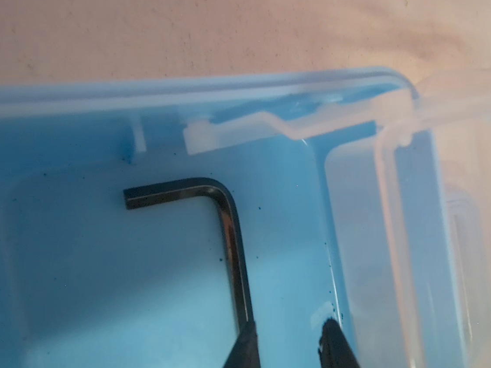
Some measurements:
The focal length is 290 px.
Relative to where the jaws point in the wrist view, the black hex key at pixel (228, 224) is 0.4 cm up.
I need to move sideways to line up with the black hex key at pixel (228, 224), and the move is 2.6 cm left.
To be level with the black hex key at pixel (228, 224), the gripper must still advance 5.6 cm.
